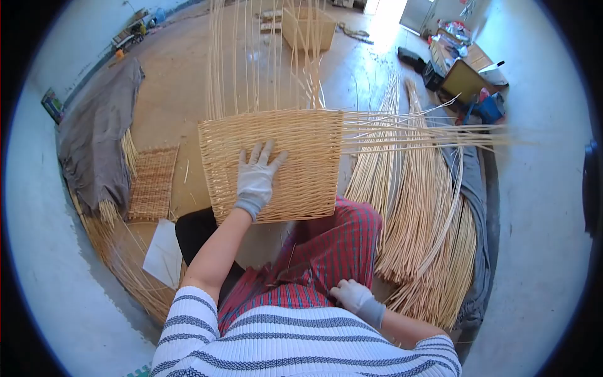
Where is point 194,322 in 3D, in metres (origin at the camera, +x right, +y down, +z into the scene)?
(-0.158, 0.196, 0.198)

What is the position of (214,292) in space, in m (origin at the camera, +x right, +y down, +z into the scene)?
(-0.178, 0.210, 0.321)

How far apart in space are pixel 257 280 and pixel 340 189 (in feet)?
2.214

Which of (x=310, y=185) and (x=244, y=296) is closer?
(x=244, y=296)

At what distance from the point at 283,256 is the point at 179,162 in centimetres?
86.6

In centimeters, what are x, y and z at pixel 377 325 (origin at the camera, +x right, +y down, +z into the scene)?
(17.3, 31.5, 33.7)

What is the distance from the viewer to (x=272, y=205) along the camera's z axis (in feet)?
1.950

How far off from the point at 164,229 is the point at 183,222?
1.661 ft

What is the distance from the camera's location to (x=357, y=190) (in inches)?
41.24

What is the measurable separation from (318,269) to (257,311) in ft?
1.021

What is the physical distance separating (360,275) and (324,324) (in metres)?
0.284

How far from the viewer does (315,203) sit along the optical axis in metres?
0.617

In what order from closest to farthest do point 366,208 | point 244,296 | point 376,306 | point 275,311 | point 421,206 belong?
point 275,311, point 376,306, point 244,296, point 366,208, point 421,206

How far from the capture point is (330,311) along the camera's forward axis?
0.292 metres

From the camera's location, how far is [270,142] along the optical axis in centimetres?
50.0

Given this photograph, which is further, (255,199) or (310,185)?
(310,185)

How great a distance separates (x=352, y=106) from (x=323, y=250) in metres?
1.098

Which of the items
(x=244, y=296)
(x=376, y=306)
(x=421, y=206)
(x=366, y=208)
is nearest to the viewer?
(x=376, y=306)

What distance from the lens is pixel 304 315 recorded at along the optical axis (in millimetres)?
276

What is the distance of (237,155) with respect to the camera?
512 mm

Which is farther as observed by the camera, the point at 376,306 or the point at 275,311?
the point at 376,306

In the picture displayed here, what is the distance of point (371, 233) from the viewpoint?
0.531 m

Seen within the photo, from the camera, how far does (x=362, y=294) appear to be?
40.5 cm
